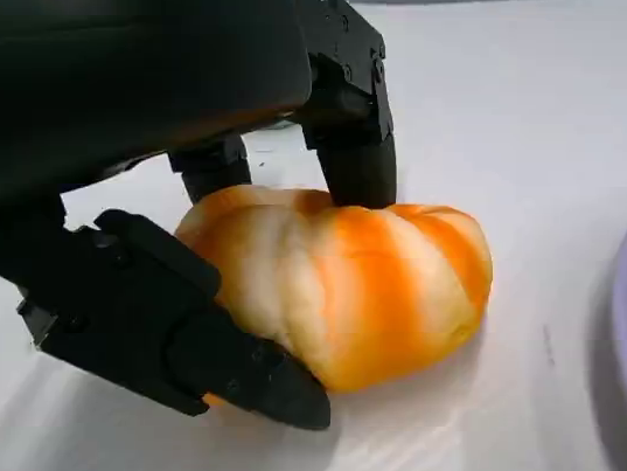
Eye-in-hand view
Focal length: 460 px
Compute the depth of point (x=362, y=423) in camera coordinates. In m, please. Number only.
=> 0.142
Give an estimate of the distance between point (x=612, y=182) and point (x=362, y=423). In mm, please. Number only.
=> 144
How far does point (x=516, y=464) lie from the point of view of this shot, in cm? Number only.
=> 12.6
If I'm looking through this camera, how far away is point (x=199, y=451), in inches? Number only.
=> 5.7
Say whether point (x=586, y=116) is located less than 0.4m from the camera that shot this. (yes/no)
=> yes
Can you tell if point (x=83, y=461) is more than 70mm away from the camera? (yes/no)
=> yes
